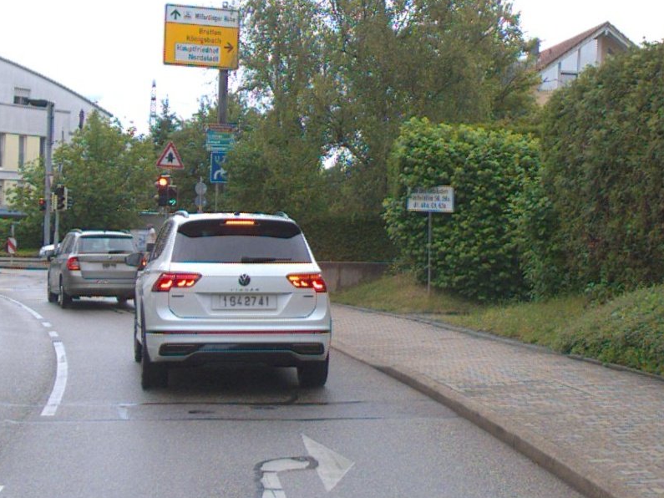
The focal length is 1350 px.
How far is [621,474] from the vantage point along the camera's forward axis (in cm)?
806

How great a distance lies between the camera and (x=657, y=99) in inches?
644

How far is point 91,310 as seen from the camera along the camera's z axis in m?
26.3

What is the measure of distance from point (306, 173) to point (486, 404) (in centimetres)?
2128

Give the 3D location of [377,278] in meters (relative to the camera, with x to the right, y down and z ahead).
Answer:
(0.92, 0.58, 27.62)

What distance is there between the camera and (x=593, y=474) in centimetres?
806

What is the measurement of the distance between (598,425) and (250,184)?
23.9 meters

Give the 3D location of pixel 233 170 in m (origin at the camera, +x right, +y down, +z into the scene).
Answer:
(-2.47, -1.87, 33.86)

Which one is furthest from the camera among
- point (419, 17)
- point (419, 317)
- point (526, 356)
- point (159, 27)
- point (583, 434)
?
point (159, 27)

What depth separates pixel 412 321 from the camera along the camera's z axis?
2163cm

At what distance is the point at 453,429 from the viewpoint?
34.4 ft

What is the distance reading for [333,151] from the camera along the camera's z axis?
34220 millimetres

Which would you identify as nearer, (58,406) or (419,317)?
(58,406)

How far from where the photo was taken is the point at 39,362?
15885 millimetres

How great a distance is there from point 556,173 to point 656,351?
283 inches

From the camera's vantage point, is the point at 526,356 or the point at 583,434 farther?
the point at 526,356

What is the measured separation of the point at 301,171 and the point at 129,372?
67.8ft

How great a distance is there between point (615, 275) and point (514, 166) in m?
5.90

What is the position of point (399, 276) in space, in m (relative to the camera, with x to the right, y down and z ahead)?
(1.37, 0.53, 27.11)

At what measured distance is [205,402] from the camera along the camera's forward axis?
12065mm

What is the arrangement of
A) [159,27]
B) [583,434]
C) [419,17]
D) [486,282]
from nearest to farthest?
1. [583,434]
2. [486,282]
3. [419,17]
4. [159,27]

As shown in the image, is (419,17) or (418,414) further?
(419,17)

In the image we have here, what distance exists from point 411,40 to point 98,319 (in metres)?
13.0
